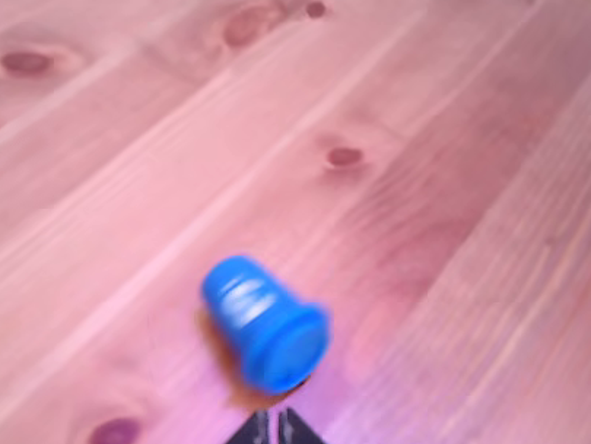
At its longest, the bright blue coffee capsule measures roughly 0.05m.
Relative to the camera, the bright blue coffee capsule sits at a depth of 0.21m.
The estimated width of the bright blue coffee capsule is 0.03m.
